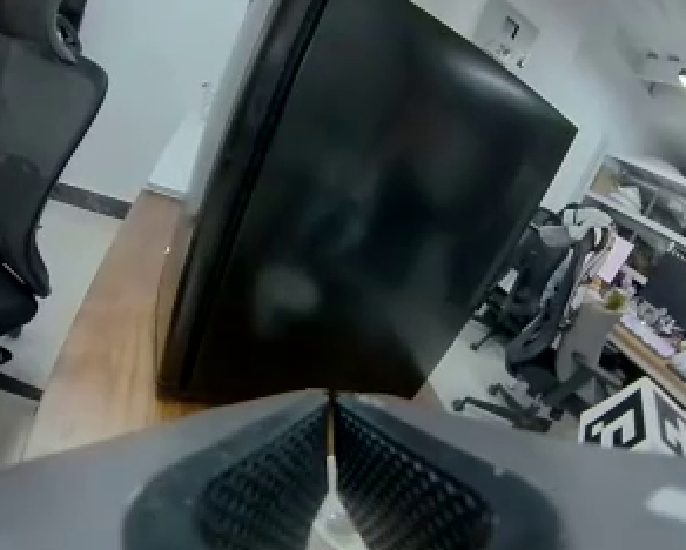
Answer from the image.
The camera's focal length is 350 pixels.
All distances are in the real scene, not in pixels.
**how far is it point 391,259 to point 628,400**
I'd say 24.7 centimetres.

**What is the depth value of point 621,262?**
About 228.6 centimetres.

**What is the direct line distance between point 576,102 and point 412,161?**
roughly 296.2 centimetres

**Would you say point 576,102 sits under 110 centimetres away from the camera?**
No

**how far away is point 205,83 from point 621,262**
Estimated: 303.6 centimetres.

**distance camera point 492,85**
It's roughly 29.7 centimetres from the lens.

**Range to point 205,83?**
I'd estimate 163.3 centimetres.

